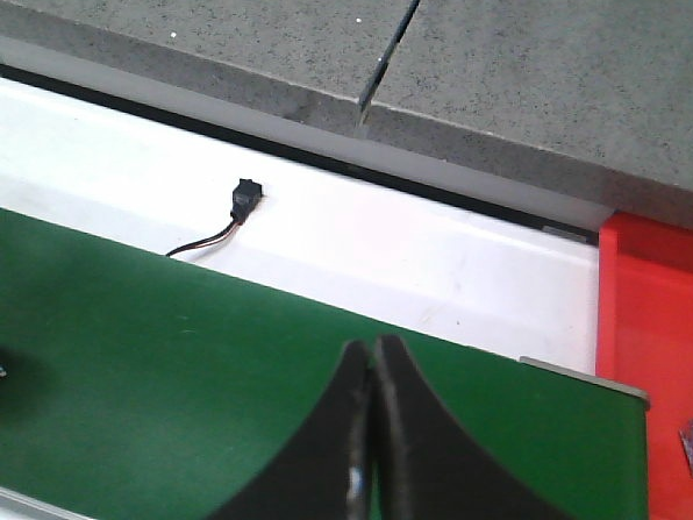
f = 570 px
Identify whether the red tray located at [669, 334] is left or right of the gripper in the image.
Right, judging by the image.

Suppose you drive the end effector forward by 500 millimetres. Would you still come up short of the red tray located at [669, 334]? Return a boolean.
False

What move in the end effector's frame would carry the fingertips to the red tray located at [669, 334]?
Shift 230 millimetres to the right, 165 millimetres down and 297 millimetres forward.

